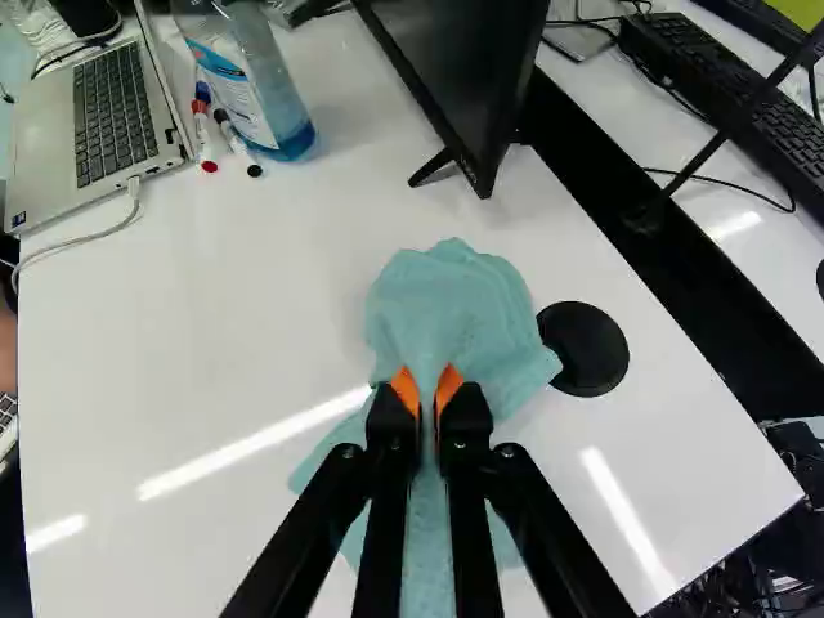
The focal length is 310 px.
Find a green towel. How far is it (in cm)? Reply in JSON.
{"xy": [446, 310], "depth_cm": 17.2}
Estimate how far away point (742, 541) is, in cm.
22.7
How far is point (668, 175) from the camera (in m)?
0.341
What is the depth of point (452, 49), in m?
0.238
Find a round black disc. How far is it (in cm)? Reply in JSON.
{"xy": [589, 349], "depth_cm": 27.9}
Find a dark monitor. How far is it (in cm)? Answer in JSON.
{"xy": [458, 58], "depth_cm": 23.4}
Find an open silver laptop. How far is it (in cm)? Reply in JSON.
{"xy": [110, 110], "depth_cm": 39.5}
